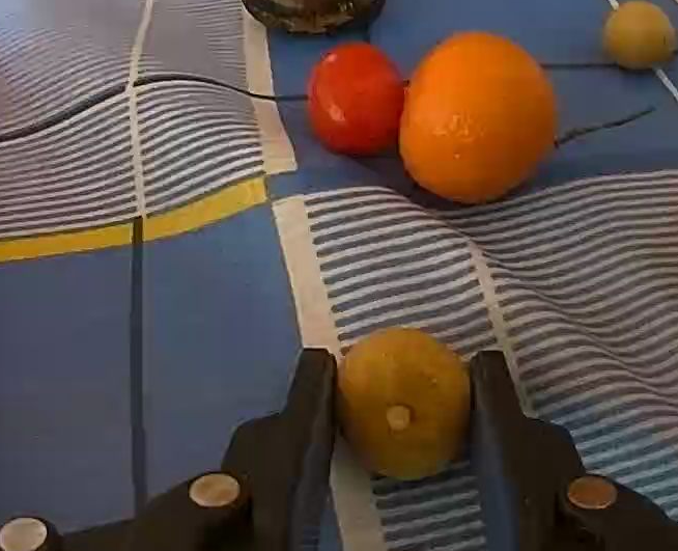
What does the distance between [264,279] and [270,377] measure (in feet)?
0.07

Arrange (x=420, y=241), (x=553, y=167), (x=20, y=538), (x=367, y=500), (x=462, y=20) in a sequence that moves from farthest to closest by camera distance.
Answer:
(x=462, y=20), (x=553, y=167), (x=420, y=241), (x=367, y=500), (x=20, y=538)

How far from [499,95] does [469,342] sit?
5.6 cm

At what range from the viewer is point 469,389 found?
11.1cm

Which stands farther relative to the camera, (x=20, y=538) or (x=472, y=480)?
(x=472, y=480)

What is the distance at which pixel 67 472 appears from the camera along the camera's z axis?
0.12m

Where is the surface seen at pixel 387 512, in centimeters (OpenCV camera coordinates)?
(0.8, 4.5, 11.5)

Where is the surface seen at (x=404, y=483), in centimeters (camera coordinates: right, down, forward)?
(1.2, 4.0, 11.8)

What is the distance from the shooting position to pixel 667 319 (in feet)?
0.44

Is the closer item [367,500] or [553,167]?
[367,500]

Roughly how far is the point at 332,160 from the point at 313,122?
0.045 ft

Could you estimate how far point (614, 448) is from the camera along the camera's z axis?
113 millimetres

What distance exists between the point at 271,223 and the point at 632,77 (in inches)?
5.14

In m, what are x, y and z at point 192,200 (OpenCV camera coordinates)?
(-0.037, -0.018, 0.155)

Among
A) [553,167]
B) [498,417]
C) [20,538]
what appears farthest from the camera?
[553,167]

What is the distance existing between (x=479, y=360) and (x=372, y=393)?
0.067ft

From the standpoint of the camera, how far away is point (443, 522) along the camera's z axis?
0.11 meters

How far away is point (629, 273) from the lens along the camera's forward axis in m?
0.14

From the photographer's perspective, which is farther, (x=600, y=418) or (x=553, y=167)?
(x=553, y=167)

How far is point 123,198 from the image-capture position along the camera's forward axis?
15.9 cm

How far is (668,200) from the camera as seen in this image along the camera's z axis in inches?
6.10

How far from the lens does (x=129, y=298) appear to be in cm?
14.5

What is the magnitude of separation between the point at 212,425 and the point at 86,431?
0.03 m
